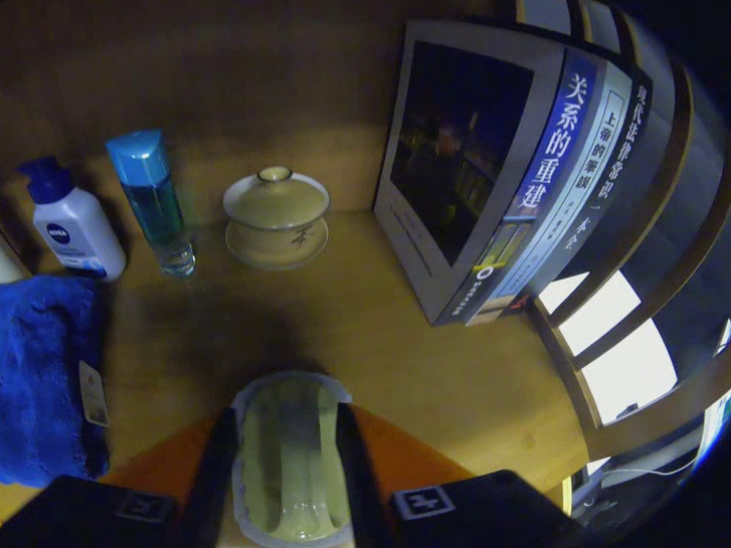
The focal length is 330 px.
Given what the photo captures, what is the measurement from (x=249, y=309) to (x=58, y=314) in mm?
146

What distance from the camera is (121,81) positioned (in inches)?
6.13

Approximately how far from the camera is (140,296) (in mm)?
231

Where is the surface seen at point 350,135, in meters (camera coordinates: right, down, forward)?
(-0.008, -0.146, 0.279)

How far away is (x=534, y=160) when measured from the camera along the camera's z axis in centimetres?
14.6

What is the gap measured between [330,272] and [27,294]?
24.4 centimetres

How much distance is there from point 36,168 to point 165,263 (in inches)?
5.72

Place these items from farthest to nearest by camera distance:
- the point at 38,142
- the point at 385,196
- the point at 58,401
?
1. the point at 385,196
2. the point at 38,142
3. the point at 58,401

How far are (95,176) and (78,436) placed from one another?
249 millimetres

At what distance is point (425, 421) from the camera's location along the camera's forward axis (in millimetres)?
211

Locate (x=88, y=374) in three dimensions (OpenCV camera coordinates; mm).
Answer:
(-172, 75, 146)

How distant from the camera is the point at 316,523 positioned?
10.6 centimetres

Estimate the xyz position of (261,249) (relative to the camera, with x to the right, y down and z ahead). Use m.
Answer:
(-0.082, -0.023, 0.254)

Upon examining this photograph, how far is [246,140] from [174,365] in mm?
219

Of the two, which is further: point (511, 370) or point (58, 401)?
point (511, 370)

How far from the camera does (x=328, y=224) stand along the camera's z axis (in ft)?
1.091

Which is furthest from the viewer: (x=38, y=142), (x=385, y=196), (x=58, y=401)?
(x=385, y=196)

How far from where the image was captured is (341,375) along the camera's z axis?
8.84 inches

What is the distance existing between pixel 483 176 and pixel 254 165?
0.197 metres

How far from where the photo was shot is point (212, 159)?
0.821 ft

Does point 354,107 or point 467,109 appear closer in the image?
point 467,109

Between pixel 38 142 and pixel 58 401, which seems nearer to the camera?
pixel 58 401

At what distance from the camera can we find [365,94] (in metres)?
0.247
